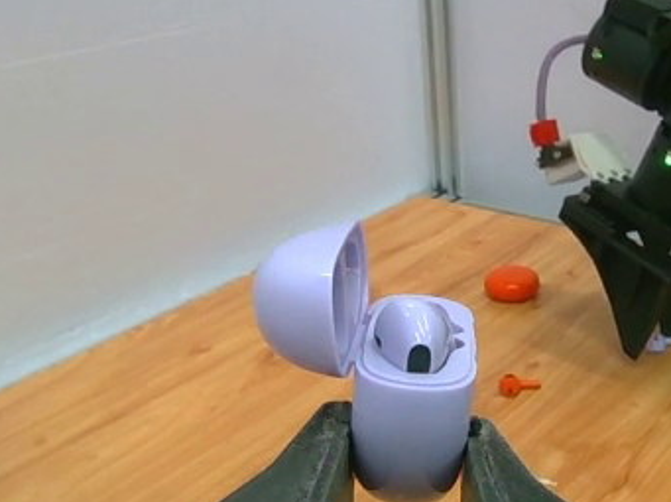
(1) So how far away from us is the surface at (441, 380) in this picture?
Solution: 11.8 cm
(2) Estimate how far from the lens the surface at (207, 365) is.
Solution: 64.0 cm
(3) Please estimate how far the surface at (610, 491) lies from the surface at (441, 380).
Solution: 37.4 cm
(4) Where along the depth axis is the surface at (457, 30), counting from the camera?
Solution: 96.4 cm
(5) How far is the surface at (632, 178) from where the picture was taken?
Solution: 54.6 cm
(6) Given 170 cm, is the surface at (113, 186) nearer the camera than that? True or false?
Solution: true
